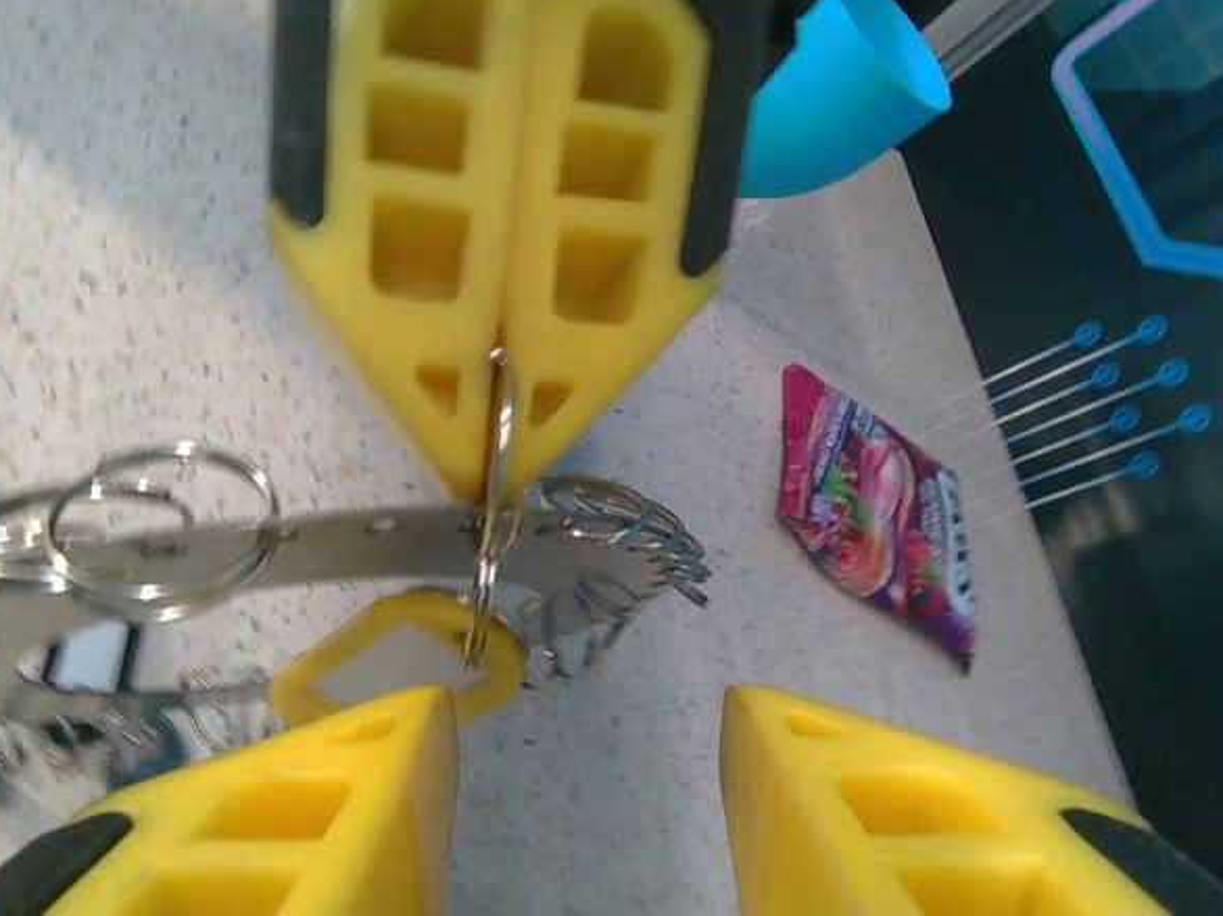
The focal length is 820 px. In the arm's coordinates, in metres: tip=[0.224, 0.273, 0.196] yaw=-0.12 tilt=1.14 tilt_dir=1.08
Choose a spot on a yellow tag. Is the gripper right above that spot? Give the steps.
Yellow tag: pixel (403, 643)
Where the gripper would land: (169, 838)
Gap right in the image ≈ -0.013 m, after correcting for the viewing angle (in raw pixels, the point is right of the landing spot)
Gap up in the image ≈ 0.014 m
Image right, in the arm's axes = (cos(yaw), sin(yaw)) = (cos(-0.12), sin(-0.12)) = (0.993, -0.120)
Image up, in the arm's axes = (-sin(yaw), cos(yaw)) = (0.120, 0.993)
Move = gap right × image right + gap up × image up = -0.013 × (0.993, -0.120) + 0.014 × (0.120, 0.993) = (-0.011, 0.015) m
New position = tip + move = (0.224, 0.273) + (-0.011, 0.015) = (0.213, 0.288) m
Length of the move = √((-0.011)² + 0.015²) = 0.019 m
Lined up (within 0.02 m)? 0.019 < 0.02, so yes
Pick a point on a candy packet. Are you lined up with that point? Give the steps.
Candy packet: pixel (869, 499)
Where the gripper would land: (169, 838)
Gap right in the image ≈ 0.311 m
Gap up in the image ≈ 0.178 m
Image right, in the arm's axes = (cos(yaw), sin(yaw)) = (cos(-0.12), sin(-0.12)) = (0.993, -0.120)
Image up, in the arm's axes = (-sin(yaw), cos(yaw)) = (0.120, 0.993)
Move = gap right × image right + gap up × image up = 0.311 × (0.993, -0.120) + 0.178 × (0.120, 0.993) = (0.330, 0.139) m
New position = tip + move = (0.224, 0.273) + (0.330, 0.139) = (0.554, 0.412) m
Length of the move = √(0.330² + 0.139²) = 0.358 m
Lined up (within 0.02 m)? 0.358 ≥ 0.02, so no
